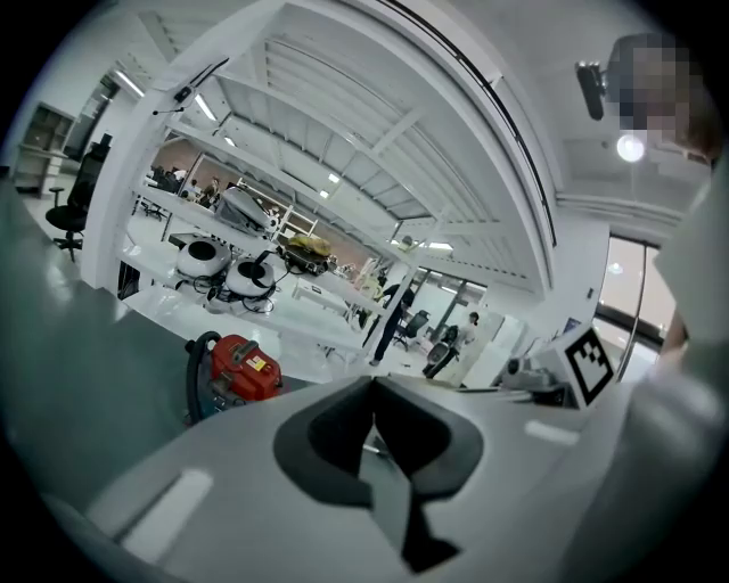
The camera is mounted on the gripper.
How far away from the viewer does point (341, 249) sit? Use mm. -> 5221 millimeters
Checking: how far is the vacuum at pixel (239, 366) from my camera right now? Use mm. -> 468 millimeters
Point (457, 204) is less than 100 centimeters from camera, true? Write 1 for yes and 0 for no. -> 0
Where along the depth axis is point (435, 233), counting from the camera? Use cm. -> 123.7 centimeters
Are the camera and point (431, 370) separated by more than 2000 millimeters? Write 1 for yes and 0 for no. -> 1
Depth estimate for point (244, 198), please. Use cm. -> 91.6 centimeters
